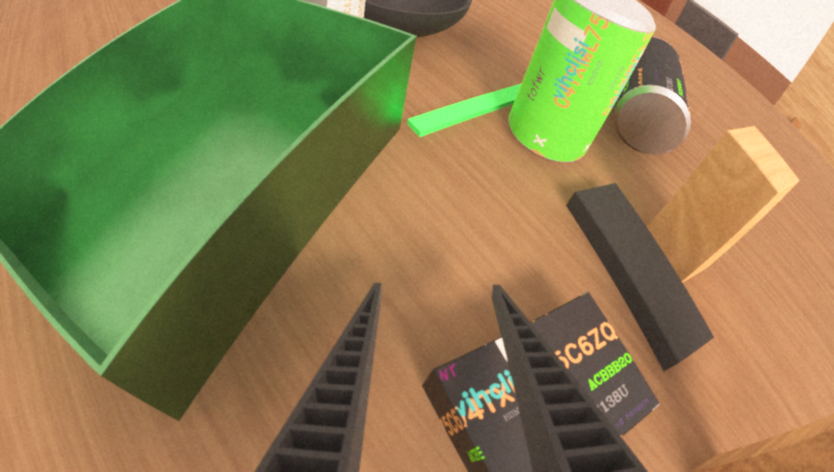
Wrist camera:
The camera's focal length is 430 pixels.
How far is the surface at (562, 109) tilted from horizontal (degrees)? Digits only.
90

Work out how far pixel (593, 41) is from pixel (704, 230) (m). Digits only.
0.13

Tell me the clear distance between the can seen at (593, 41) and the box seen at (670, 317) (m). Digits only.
0.03

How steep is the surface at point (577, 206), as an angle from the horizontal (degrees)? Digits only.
89

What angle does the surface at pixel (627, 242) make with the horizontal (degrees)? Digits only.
0

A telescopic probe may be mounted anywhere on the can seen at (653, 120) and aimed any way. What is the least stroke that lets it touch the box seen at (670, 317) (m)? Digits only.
0.07

